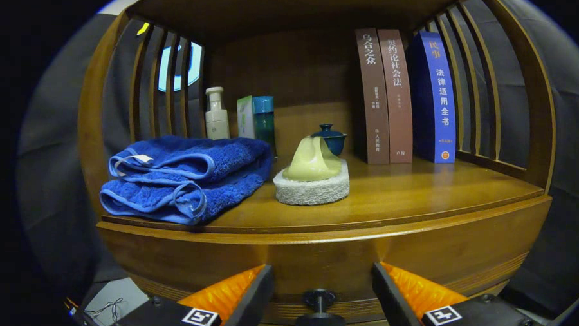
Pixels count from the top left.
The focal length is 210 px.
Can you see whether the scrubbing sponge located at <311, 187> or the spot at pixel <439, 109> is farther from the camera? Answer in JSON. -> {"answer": "spot at pixel <439, 109>"}
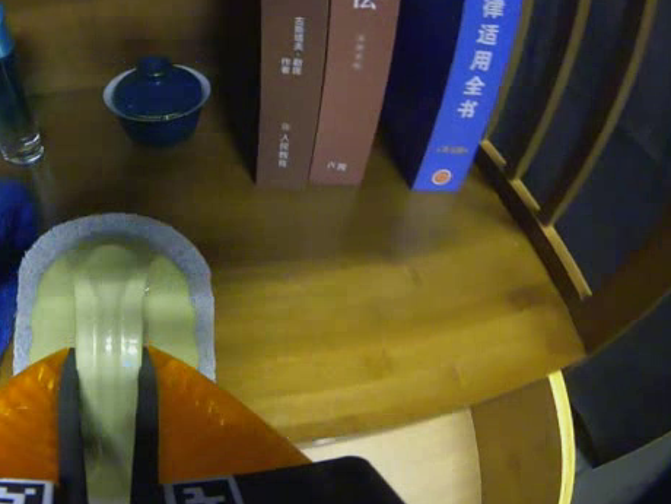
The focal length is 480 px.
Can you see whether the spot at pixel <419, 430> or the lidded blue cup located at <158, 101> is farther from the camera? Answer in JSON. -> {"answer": "spot at pixel <419, 430>"}
